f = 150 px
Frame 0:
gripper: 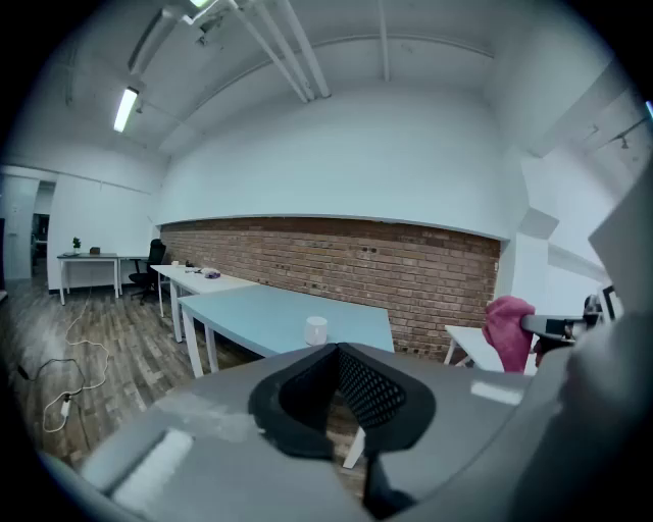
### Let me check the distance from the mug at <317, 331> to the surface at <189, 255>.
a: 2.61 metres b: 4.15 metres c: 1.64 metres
a: 2.61 metres

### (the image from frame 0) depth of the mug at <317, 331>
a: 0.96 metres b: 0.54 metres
b: 0.54 metres

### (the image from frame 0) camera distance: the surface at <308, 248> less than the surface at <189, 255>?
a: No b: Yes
b: Yes

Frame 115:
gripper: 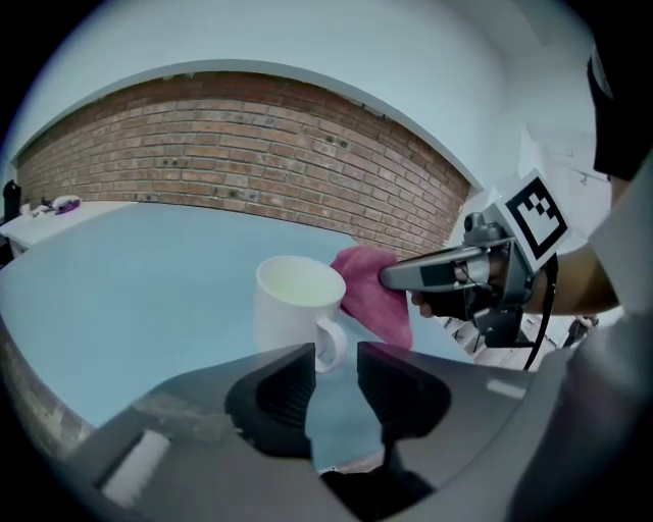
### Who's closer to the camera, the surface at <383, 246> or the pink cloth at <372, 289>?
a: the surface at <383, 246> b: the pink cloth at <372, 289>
b: the pink cloth at <372, 289>

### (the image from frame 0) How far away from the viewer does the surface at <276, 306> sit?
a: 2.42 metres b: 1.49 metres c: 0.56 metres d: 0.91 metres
d: 0.91 metres

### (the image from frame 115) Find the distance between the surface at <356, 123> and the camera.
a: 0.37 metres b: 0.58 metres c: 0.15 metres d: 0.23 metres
b: 0.58 metres

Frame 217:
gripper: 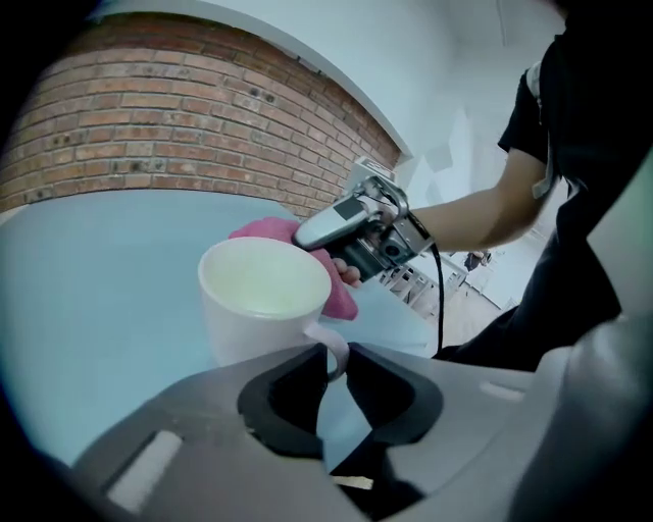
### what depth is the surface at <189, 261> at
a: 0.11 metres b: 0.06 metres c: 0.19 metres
c: 0.19 metres

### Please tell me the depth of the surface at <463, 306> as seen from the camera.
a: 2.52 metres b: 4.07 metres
a: 2.52 metres

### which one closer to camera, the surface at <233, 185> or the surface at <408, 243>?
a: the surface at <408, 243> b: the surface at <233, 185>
a: the surface at <408, 243>

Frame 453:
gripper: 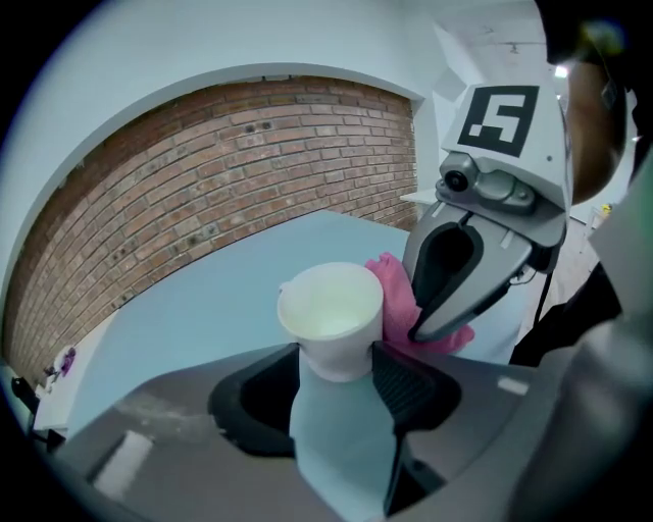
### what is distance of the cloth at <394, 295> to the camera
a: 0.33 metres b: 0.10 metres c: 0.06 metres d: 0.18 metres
b: 0.10 metres

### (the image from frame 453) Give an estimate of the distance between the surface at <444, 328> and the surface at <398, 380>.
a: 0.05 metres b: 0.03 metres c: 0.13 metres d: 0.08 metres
a: 0.05 metres

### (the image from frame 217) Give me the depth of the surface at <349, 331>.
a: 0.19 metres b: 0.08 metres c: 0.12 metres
a: 0.19 metres

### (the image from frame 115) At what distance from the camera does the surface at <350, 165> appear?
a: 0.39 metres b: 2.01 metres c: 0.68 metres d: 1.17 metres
c: 0.68 metres

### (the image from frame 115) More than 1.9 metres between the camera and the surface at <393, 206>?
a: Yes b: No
b: No

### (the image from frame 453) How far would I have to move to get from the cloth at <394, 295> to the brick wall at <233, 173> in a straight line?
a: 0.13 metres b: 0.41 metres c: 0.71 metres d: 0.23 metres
c: 0.71 metres

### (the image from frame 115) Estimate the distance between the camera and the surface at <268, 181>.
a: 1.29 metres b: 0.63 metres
b: 0.63 metres

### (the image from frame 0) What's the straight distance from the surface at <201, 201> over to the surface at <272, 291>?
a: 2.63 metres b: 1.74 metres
b: 1.74 metres

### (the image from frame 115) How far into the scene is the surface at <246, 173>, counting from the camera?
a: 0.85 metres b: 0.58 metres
b: 0.58 metres

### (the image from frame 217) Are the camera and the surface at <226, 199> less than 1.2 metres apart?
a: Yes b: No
a: Yes

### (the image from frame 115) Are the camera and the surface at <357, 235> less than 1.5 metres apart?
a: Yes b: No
a: Yes

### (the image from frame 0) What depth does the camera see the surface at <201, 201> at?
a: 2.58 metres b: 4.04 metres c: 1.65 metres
c: 1.65 metres

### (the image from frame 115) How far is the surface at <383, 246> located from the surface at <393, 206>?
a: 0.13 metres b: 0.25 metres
b: 0.25 metres

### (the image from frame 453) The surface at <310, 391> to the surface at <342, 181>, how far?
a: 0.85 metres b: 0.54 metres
a: 0.85 metres

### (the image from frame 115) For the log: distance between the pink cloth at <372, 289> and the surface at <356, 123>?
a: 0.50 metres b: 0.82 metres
b: 0.82 metres

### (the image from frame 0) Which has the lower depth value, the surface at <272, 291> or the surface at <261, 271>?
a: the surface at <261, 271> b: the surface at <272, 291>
b: the surface at <272, 291>

